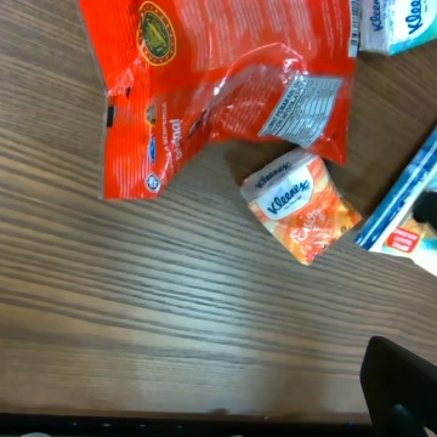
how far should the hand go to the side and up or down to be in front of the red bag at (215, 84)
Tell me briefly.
You'd go 2.3 centimeters right and 4.9 centimeters up.
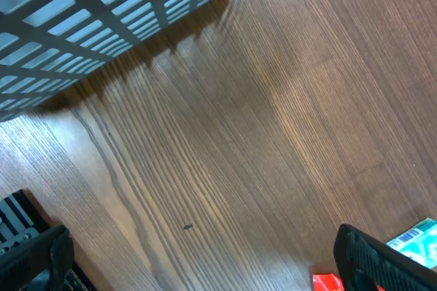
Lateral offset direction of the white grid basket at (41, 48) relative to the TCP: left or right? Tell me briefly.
Left, no doubt.
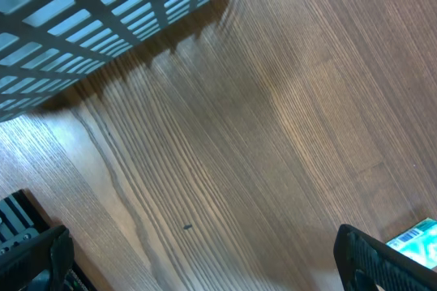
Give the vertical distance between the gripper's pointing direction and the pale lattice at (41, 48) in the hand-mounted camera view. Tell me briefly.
Jog 5.5 centimeters up.
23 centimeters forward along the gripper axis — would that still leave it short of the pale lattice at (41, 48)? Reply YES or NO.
NO
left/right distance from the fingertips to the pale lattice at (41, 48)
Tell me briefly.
My estimate is 10.2 centimeters left.
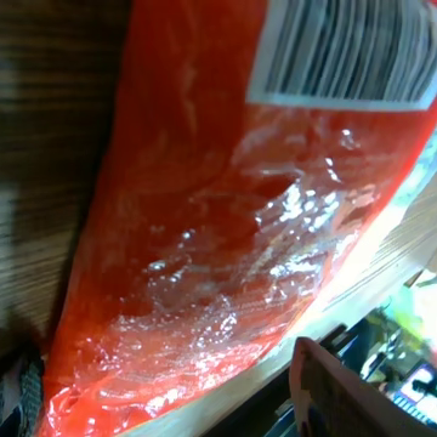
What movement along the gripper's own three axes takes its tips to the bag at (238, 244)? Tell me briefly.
About 1.6 centimeters right, 3.2 centimeters up and 0.0 centimeters back.
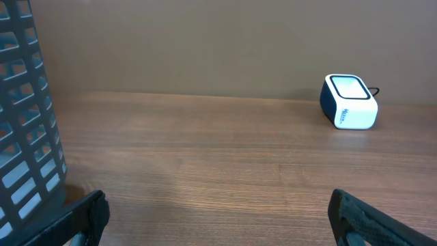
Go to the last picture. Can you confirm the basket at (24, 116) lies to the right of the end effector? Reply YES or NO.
NO
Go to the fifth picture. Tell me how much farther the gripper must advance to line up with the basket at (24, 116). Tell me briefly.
12.6 centimeters ahead.
